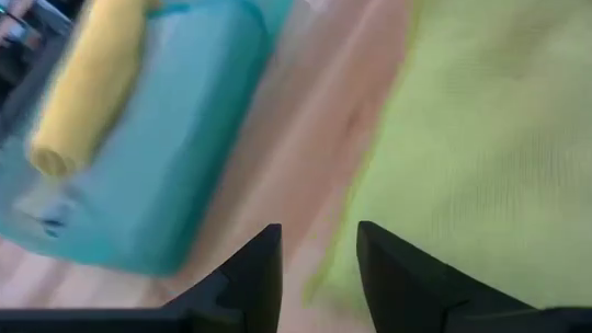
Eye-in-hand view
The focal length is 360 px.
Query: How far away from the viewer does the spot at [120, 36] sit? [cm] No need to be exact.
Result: Around 24 centimetres.
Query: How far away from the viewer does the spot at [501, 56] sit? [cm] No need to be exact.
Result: Around 15 centimetres.
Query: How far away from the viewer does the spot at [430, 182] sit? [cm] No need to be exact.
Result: Around 14 centimetres.
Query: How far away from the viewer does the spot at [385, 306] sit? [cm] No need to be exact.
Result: Around 8 centimetres.
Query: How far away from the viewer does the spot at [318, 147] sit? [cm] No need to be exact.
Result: Around 18 centimetres.
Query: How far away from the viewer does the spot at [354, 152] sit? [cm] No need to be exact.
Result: Around 17 centimetres.
